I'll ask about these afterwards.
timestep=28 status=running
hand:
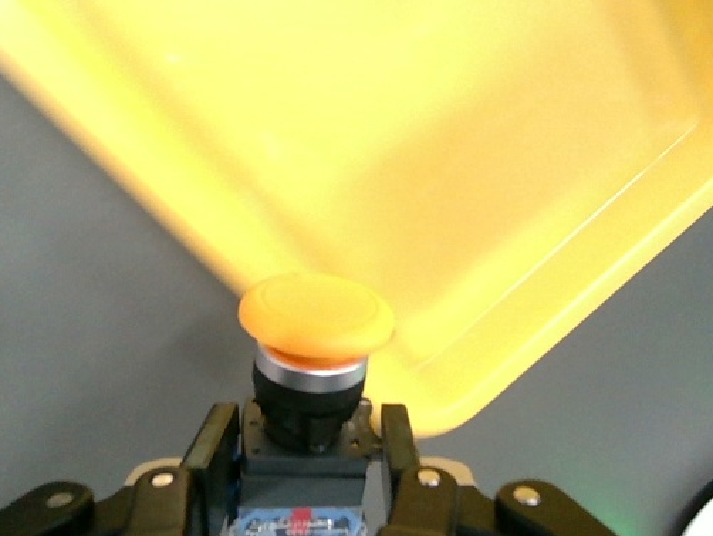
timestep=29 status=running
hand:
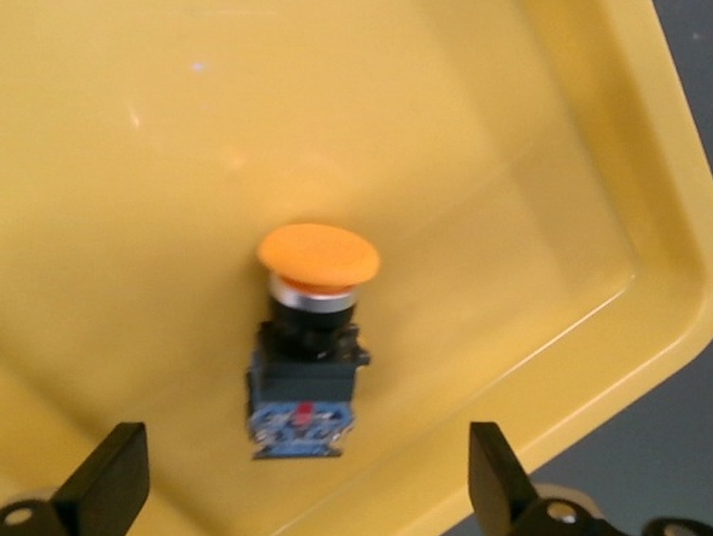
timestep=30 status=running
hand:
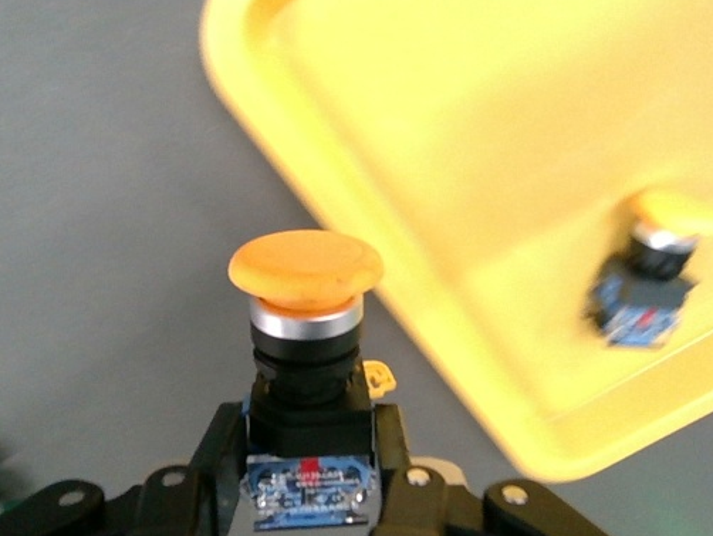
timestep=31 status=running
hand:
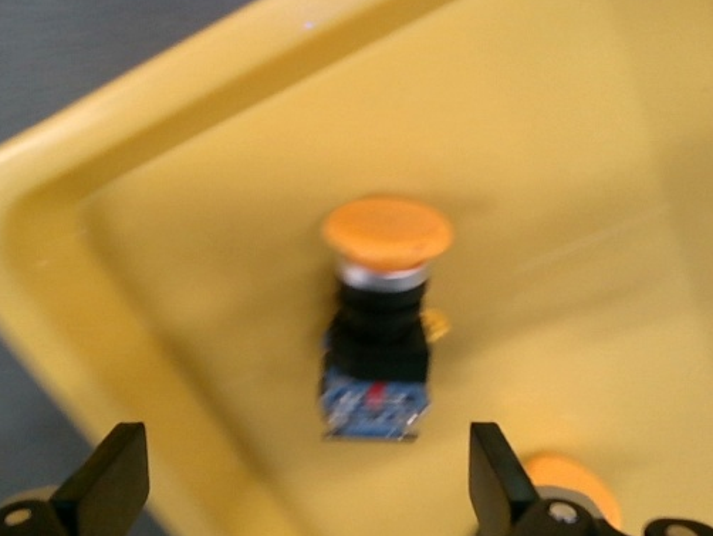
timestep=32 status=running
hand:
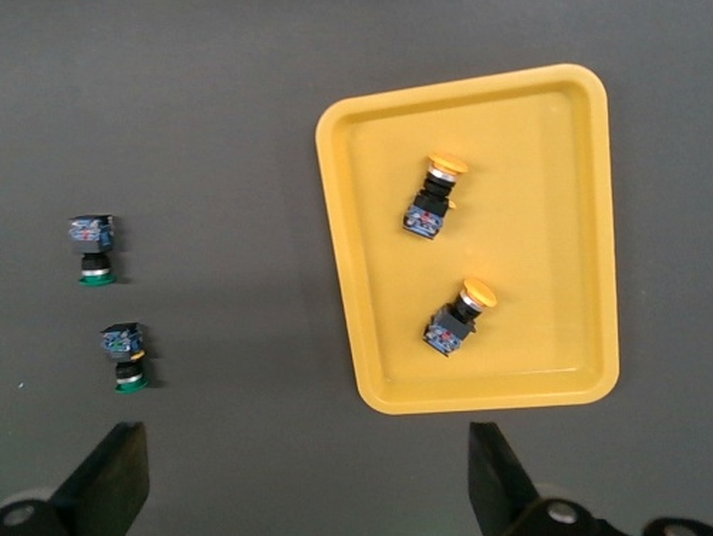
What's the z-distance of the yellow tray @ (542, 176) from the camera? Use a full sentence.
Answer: The yellow tray @ (542, 176) lies at roughly 534 millimeters from the camera.
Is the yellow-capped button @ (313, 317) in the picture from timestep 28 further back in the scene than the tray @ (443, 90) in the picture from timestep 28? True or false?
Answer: False.
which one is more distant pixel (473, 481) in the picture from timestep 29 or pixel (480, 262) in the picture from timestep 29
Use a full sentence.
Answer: Given pixel (473, 481) in the picture from timestep 29 and pixel (480, 262) in the picture from timestep 29, the farther one from the lens is pixel (480, 262) in the picture from timestep 29.
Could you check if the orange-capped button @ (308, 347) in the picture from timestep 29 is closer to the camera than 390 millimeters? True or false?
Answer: True.
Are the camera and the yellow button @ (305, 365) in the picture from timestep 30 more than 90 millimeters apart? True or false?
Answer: True.
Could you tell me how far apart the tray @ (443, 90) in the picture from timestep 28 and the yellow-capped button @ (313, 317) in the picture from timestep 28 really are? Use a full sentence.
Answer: As the crow flies, the tray @ (443, 90) in the picture from timestep 28 to the yellow-capped button @ (313, 317) in the picture from timestep 28 is 160 millimeters.
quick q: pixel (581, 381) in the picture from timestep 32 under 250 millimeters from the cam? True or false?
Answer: False.
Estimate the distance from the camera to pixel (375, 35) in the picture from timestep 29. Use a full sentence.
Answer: Pixel (375, 35) in the picture from timestep 29 appears at a camera distance of 175 millimeters.
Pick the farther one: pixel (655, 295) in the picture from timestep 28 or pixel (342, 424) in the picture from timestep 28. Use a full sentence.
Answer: From the camera's viewpoint, the farther of pixel (655, 295) in the picture from timestep 28 and pixel (342, 424) in the picture from timestep 28 is pixel (655, 295) in the picture from timestep 28.
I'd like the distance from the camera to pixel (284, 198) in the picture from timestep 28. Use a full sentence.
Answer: Pixel (284, 198) in the picture from timestep 28 sits 248 millimeters from the camera.
